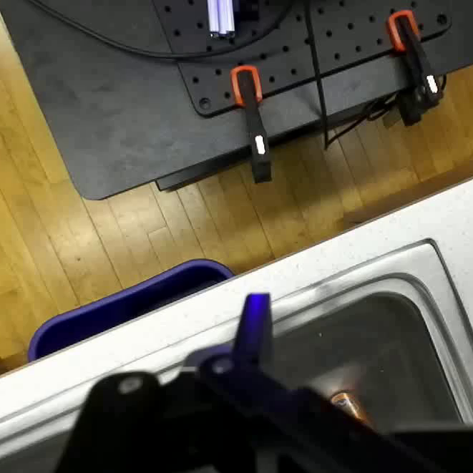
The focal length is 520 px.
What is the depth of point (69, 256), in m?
1.39
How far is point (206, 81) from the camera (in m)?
0.56
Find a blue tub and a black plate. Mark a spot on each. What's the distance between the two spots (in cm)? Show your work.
Blue tub: pixel (130, 304), depth ≈ 100.2 cm
Black plate: pixel (345, 40), depth ≈ 57.6 cm
Offset across the image ≈ 51.1 cm
Depth offset = 100.2 − 57.6 = 42.6 cm
Total distance = √(offset across the image² + depth offset²) = √(51.1² + 42.6²) = 66.5 cm
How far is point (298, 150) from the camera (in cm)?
146.1
